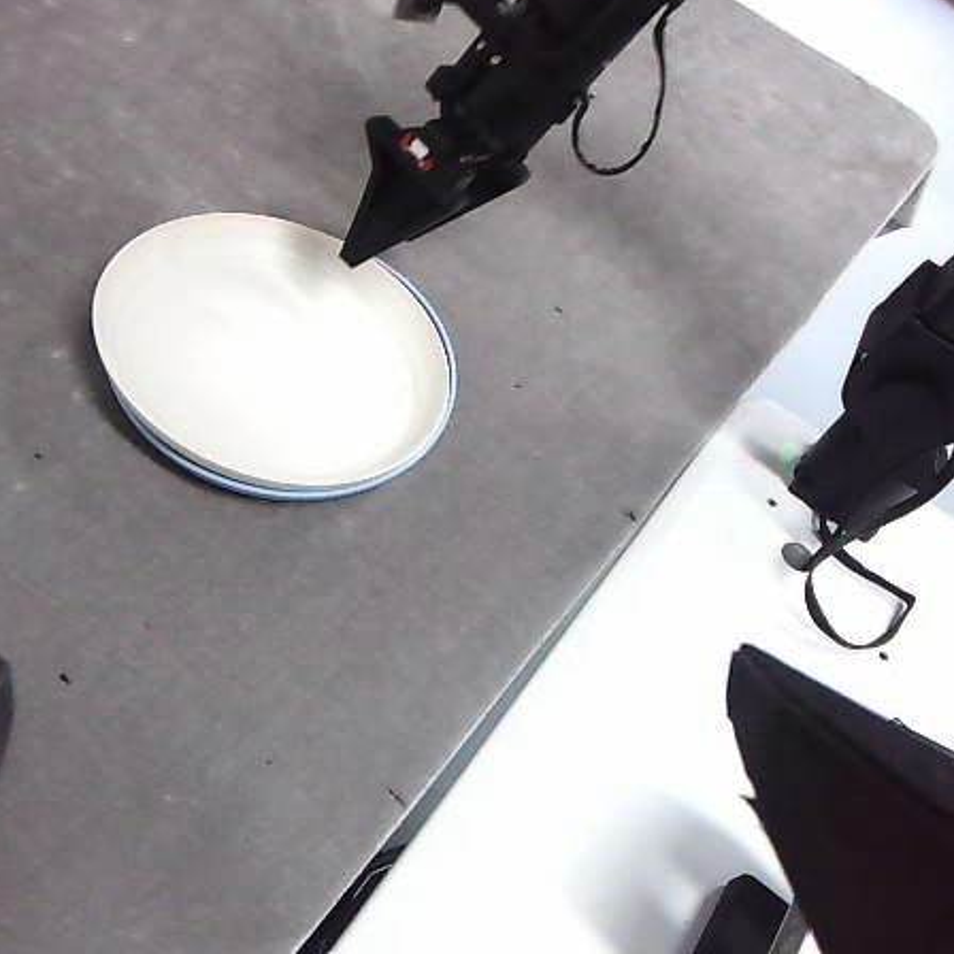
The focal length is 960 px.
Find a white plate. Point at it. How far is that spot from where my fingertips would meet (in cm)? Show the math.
Where the fingertips would meet: pixel (381, 676), depth: about 12.3 cm
White plate: pixel (288, 373), depth: about 55.5 cm
Forward = object depth - fingertip depth = 55.5 - 12.3 = 43.2 cm
Right of the fingertips: about -5.0 cm
Down from the fingertips: about -7.0 cm
Straight-line distance = sqrt(forward^2 + right^2 + down^2) = sqrt(43.2^2 + (-5.0)^2 + (-7.0)^2) = 44.0 cm
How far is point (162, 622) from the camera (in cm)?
46.2
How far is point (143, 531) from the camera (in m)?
0.487
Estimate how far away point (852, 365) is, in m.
0.537
